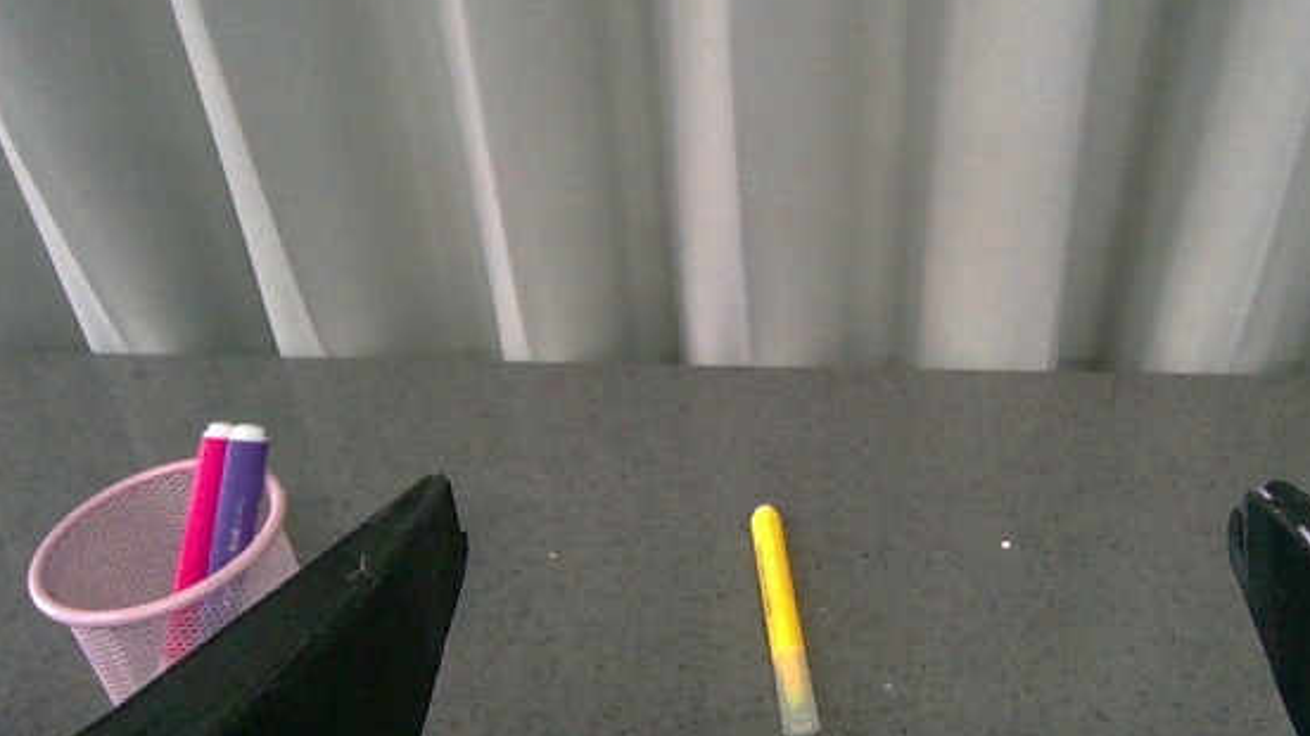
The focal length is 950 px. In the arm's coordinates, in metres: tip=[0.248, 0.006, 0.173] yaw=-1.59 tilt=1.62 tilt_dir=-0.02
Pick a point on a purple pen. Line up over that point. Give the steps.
Purple pen: pixel (245, 440)
Where the gripper would land: below the image
Gap right in the image ≈ -0.224 m
Gap up in the image ≈ 0.237 m
Image right, in the arm's axes = (cos(yaw), sin(yaw)) = (cos(-1.59), sin(-1.59)) = (-0.019, -1.000)
Image up, in the arm's axes = (-sin(yaw), cos(yaw)) = (1.000, -0.019)
Move = gap right × image right + gap up × image up = -0.224 × (-0.019, -1.000) + 0.237 × (1.000, -0.019) = (0.241, 0.219) m
New position = tip + move = (0.248, 0.006) + (0.241, 0.219) = (0.489, 0.225) m
Length of the move = √(0.241² + 0.219²) = 0.326 m
Lined up before the move (within 0.02 m)? 0.326 ≥ 0.02, so no
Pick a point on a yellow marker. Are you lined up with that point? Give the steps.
Yellow marker: pixel (784, 627)
Where the gripper would land: below the image
Gap right in the image ≈ -0.004 m
Gap up in the image ≈ 0.240 m
Image right, in the arm's axes = (cos(yaw), sin(yaw)) = (cos(-1.59), sin(-1.59)) = (-0.019, -1.000)
Image up, in the arm's axes = (-sin(yaw), cos(yaw)) = (1.000, -0.019)
Move = gap right × image right + gap up × image up = -0.004 × (-0.019, -1.000) + 0.240 × (1.000, -0.019) = (0.240, -0.001) m
New position = tip + move = (0.248, 0.006) + (0.240, -0.001) = (0.488, 0.005) m
Length of the move = √(0.240² + (-0.001)²) = 0.240 m
Lined up (within 0.02 m)? 0.240 ≥ 0.02, so no
